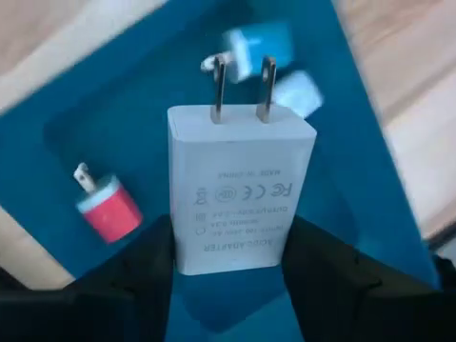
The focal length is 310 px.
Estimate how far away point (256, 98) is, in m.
0.213
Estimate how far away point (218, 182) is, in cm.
7.7
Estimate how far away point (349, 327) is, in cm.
6.4
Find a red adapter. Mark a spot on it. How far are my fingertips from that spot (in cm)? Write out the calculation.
Where the fingertips would meet: pixel (230, 228), depth ≈ 11.0 cm
Red adapter: pixel (108, 208), depth ≈ 19.5 cm
Ahead = object depth − fingertip depth = 19.5 − 11.0 = 8.5 cm
Right of the fingertips ≈ -6.9 cm
Down from the fingertips ≈ 0.2 cm
Total distance = √(ahead² + right² + down²) = √(8.5² + (-6.9)² + 0.2²) = 10.9 cm
